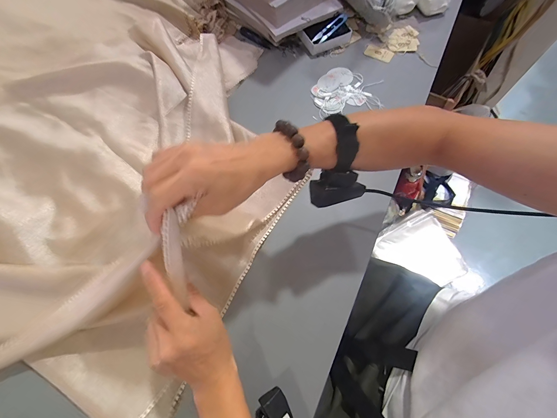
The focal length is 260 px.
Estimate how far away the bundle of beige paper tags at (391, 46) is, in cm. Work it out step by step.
Opposite edges: (364, 54), (418, 32)
Real size ~ 14.5 cm
Size in the image = sqrt((418 - 364)**2 + (54 - 32)**2) = 58 px
Distance = focal length * real size / size in the image = 260 * 14.5 / 58 = 65.0 cm
